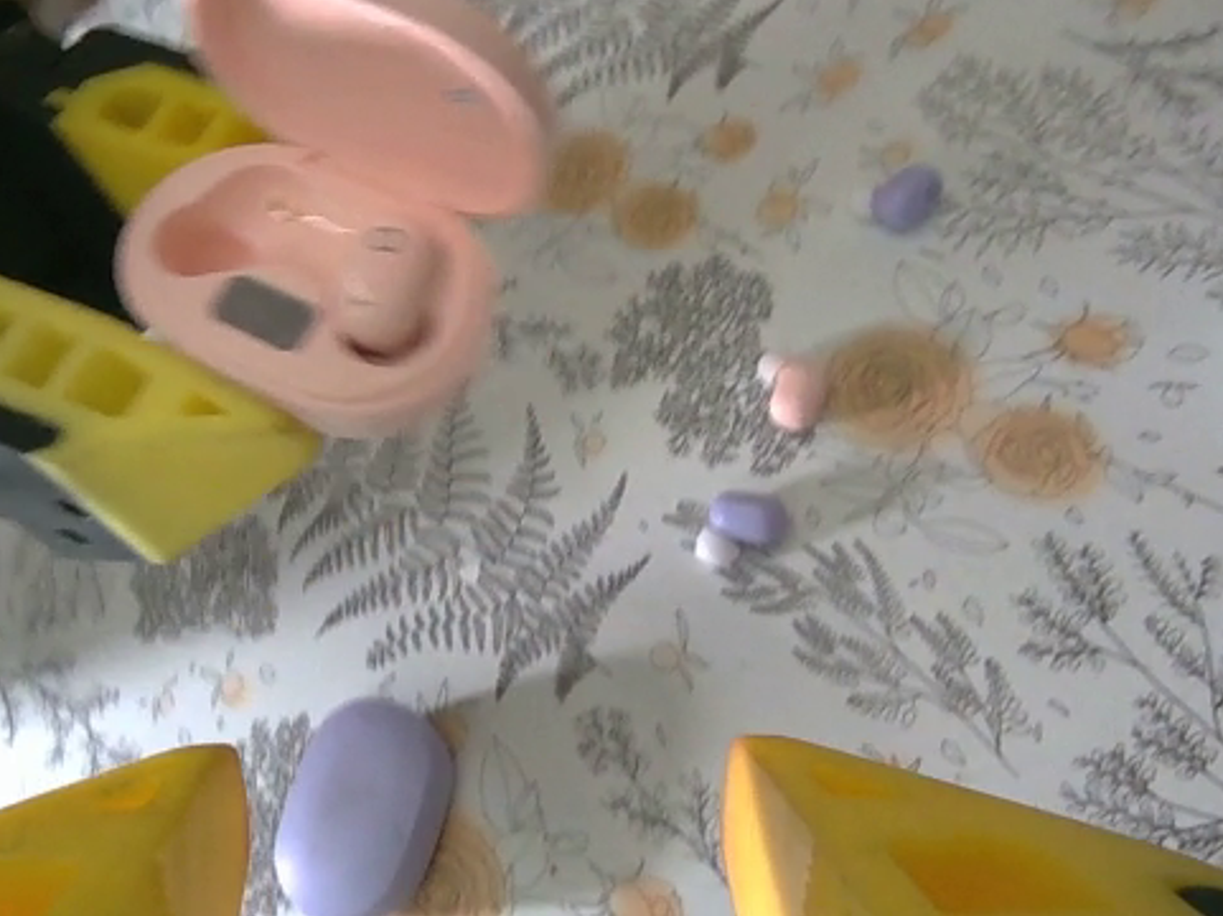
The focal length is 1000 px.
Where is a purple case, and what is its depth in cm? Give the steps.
Location: (367, 805)
Opposite edges: (291, 790), (438, 839)
Apparent size = √((438 − 291)² + (839 − 790)²) = 155 px
True size ≈ 4.3 cm
Distance from the camera = focal length × true size / apparent size = 1000 × 4.3 / 155 = 27.7 cm
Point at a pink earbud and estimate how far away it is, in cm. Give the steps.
Location: (390, 270)
Opposite edges: (371, 351), (398, 227)
Apparent size = √((398 − 371)² + (351 − 227)²) = 127 px
True size ≈ 1.8 cm
Distance from the camera = focal length × true size / apparent size = 1000 × 1.8 / 127 = 14.2 cm
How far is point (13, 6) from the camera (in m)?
0.20
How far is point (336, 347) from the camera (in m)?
0.14
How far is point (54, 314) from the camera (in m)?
0.15
